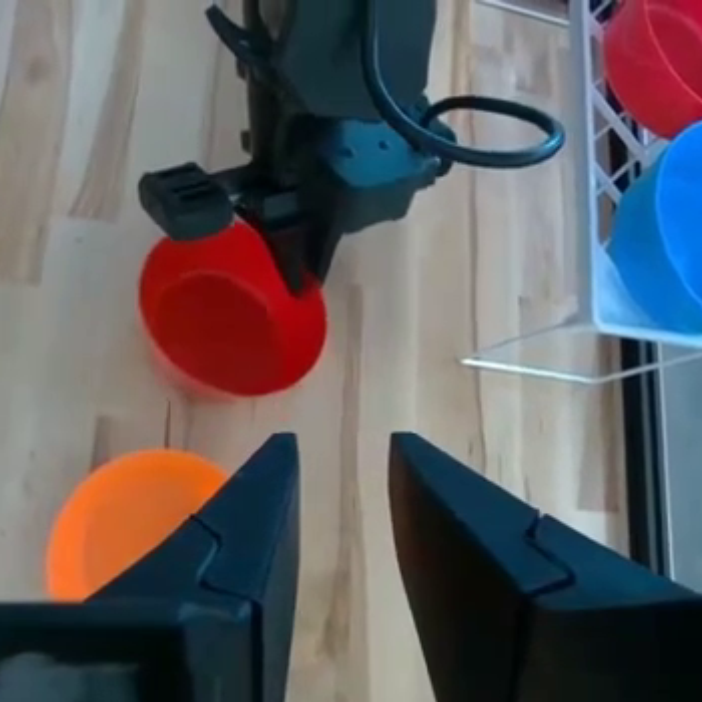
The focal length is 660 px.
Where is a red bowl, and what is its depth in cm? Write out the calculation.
Location: (233, 329)
Edges: (146, 331), (319, 294)
Apparent size = sqrt((319 - 146)^2 + (331 - 294)^2) = 177 px
True size: about 11.2 cm
Depth = focal length * true size / apparent size = 660 * 11.2 / 177 = 41.8 cm
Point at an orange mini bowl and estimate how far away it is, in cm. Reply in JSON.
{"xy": [141, 494], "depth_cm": 40.3}
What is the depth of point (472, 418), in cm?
48.5
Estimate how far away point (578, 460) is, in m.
0.505
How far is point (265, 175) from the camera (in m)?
0.351
